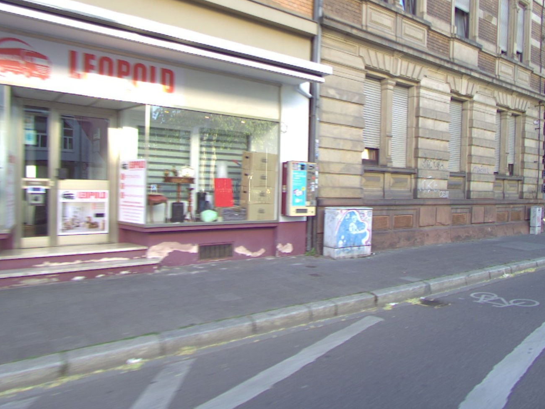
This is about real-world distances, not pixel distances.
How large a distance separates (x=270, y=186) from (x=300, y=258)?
1.44 meters

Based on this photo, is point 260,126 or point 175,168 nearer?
point 175,168

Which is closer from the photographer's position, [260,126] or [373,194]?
[260,126]

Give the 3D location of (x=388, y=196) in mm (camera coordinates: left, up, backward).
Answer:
(-2758, 180, -10134)

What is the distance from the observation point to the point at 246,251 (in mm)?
7889

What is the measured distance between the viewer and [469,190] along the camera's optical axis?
12790 mm

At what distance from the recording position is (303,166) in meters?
8.04

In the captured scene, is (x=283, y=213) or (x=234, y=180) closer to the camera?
(x=283, y=213)

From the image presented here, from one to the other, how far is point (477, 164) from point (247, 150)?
8.30 meters

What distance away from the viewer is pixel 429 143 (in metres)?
11.3

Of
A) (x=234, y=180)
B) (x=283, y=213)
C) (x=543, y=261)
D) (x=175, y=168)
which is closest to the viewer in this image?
(x=175, y=168)

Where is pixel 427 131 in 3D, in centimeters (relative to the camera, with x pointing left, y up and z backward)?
(-404, 184, -1113)

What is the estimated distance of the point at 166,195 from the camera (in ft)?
23.2

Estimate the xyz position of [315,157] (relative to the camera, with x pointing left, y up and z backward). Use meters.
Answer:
(-0.86, 0.93, -8.56)

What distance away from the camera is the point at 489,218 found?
1327 centimetres

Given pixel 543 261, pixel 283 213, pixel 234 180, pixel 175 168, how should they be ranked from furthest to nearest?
pixel 543 261 → pixel 234 180 → pixel 283 213 → pixel 175 168

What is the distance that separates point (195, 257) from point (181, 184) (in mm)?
1277

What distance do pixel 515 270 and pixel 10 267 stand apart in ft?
29.6

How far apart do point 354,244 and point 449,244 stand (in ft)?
11.6

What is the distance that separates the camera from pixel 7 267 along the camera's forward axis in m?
5.45

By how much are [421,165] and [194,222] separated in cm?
676

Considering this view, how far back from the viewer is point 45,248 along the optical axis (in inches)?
246

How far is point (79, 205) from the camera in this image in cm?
663
